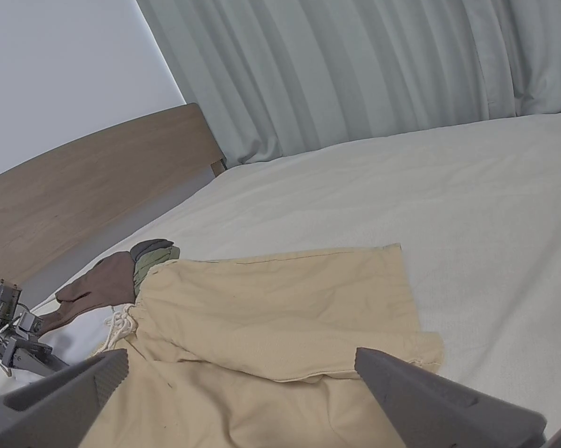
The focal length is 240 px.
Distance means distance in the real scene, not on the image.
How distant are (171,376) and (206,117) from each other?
4.534 ft

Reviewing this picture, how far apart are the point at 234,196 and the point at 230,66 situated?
780 mm

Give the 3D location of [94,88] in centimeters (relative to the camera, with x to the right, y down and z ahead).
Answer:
(-88.5, -68.6, 89.4)

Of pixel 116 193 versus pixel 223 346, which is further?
pixel 116 193

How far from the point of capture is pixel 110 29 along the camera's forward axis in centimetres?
92.8

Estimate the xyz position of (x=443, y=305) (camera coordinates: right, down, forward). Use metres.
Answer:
(0.176, 0.084, 0.234)

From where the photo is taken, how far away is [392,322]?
23.0 cm

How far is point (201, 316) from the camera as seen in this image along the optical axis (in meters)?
0.26

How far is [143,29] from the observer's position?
1.10 meters

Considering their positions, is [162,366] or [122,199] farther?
[122,199]

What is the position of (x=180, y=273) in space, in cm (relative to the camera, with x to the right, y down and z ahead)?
(-17.2, 8.6, 39.3)

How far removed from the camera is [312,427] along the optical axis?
6.61 inches

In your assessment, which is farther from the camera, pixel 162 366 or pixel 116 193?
pixel 116 193

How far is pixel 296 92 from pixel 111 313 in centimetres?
116.2

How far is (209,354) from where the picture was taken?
0.727 feet

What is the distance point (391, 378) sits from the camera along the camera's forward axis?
0.233 feet

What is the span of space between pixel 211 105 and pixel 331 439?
4.801 ft

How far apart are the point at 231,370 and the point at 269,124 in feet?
4.11

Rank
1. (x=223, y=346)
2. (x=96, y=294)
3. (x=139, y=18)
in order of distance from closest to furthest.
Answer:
(x=223, y=346) → (x=96, y=294) → (x=139, y=18)

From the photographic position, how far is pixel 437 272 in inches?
11.01

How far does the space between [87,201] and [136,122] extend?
474 millimetres

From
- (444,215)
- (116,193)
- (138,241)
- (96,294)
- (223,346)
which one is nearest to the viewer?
(223,346)

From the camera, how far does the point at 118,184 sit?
0.94 m
